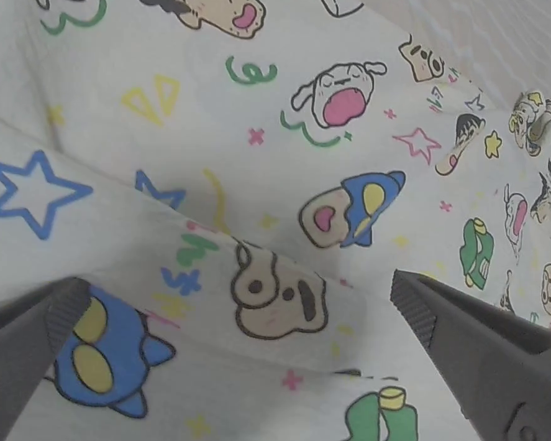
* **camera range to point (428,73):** 177 mm
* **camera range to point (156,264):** 92 mm
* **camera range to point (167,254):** 94 mm
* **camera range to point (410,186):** 167 mm
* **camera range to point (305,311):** 115 mm
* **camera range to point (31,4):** 71 mm
